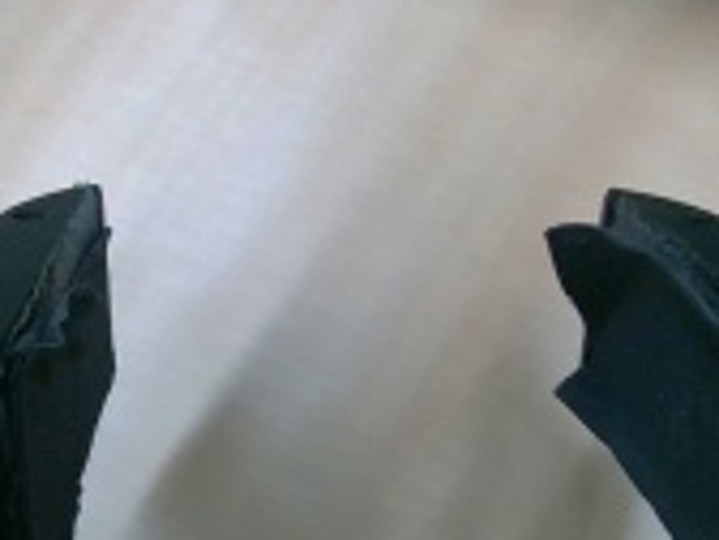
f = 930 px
Of the two, the point at (430, 409) and the point at (14, 366), the one nearest the camera is the point at (14, 366).
The distance from the camera to the point at (220, 430) is 117 millimeters.
In this photo, of the point at (318, 499) and the point at (682, 259), the one closer to the camera is the point at (682, 259).
The distance from the camera to the point at (490, 242) is 127 millimeters.
The point at (644, 177) lies at roughly 131 millimeters from the camera.
